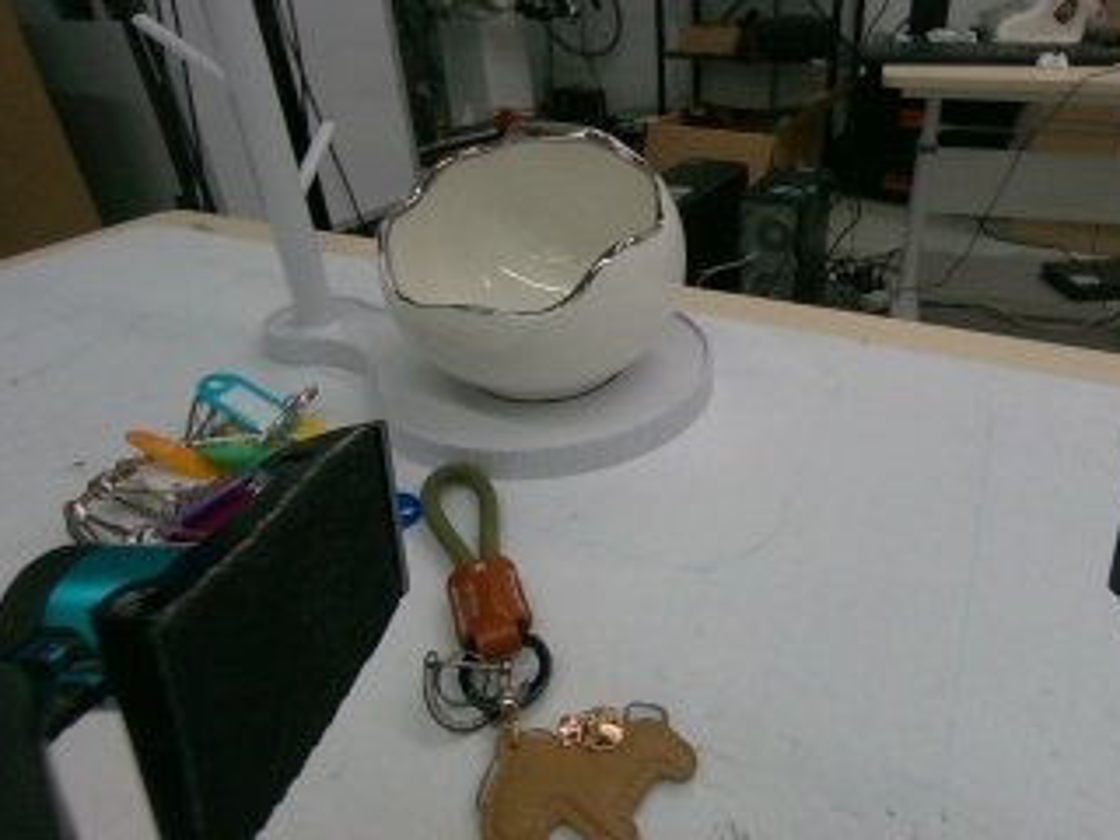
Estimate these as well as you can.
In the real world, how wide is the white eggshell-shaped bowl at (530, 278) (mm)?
122
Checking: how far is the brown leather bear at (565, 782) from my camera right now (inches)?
7.9
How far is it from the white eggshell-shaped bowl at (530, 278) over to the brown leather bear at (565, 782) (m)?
0.254
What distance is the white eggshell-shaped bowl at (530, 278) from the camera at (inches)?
15.2
